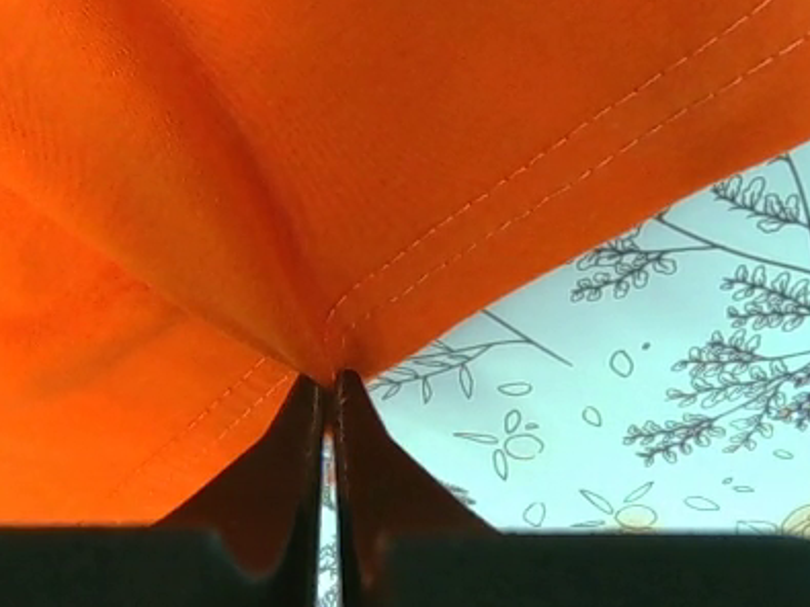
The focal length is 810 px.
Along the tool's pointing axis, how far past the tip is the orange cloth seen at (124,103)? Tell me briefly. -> 1.2 cm from the fingertips.
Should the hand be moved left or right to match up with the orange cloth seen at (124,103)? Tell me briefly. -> It's left for the orange cloth seen at (124,103).
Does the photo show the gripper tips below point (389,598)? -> No.
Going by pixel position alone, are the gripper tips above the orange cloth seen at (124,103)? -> No.
